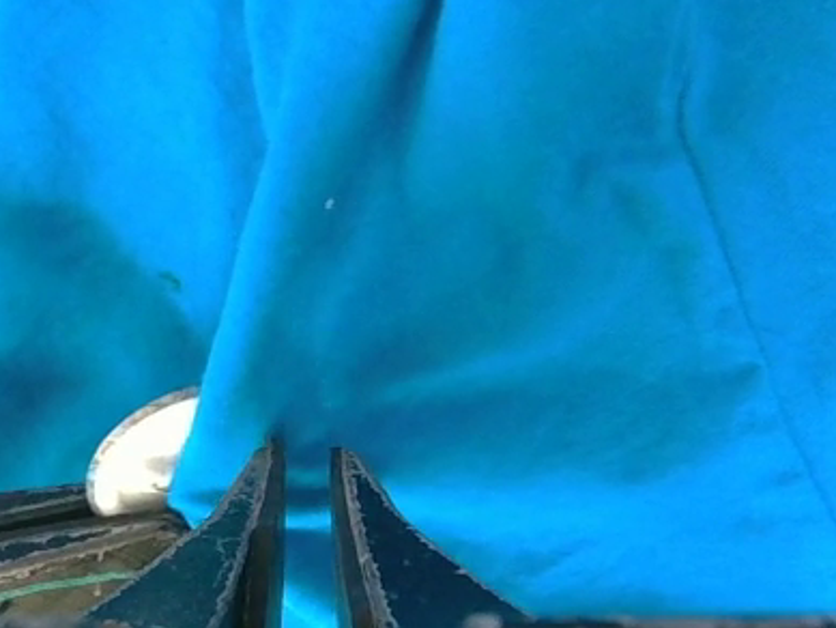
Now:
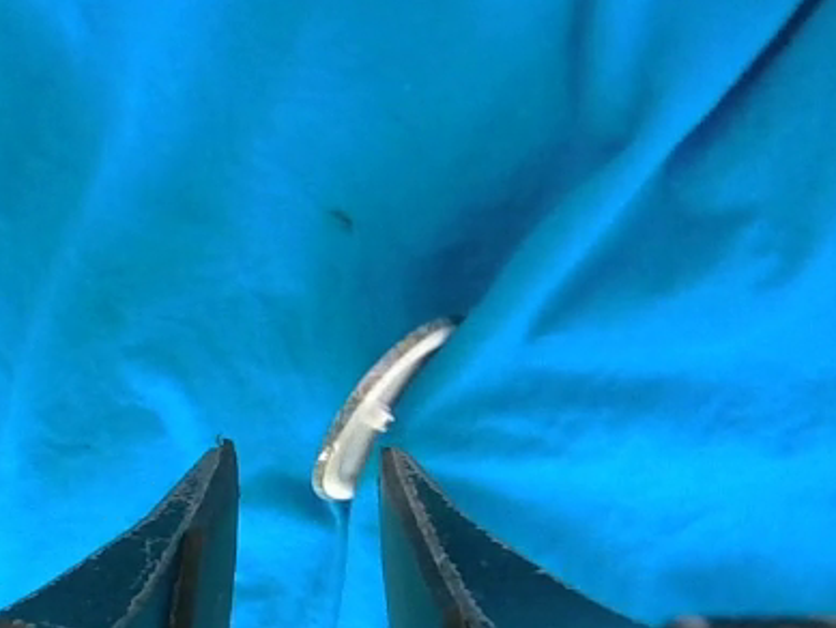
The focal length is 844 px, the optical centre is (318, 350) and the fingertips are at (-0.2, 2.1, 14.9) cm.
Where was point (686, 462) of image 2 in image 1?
[534, 496]
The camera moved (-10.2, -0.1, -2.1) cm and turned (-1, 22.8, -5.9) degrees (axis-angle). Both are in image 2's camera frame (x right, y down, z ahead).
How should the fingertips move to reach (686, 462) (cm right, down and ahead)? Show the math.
Same point in image 1: (534, 496)
Lens distortion: small
With the camera's turn undone = (534, 496) rotated by (1, -22.8, 5.9) degrees = (178, 482)
Parallax in x = 178 - 686 = -508 px
Pixels from centre = 178 - 318 = -140 px
Depth = (focal length * move right - pixels from centre * move ahead) / parallax = (844 * (-10.2) - (-140) * (-2.1)) / (-508) = (-8608.8 - 294) / (-508) = -8902.8 / (-508) = 17.5 cm
Right of the camera = (x - centre x) * depth / focal length = (686 - 318) * 17.5 / 844 = 7.6 cm
Down from the camera = (y - centre y) * depth / focal length = (462 - 350) * 17.5 / 844 = 2.3 cm
From the fingertips = (right, down, depth) - fingertips = (7.6, 2.3, 17.5) - (-0.2, 2.1, 14.9) = (7.8, 0.2, 2.6) cm
Between the fingers? no
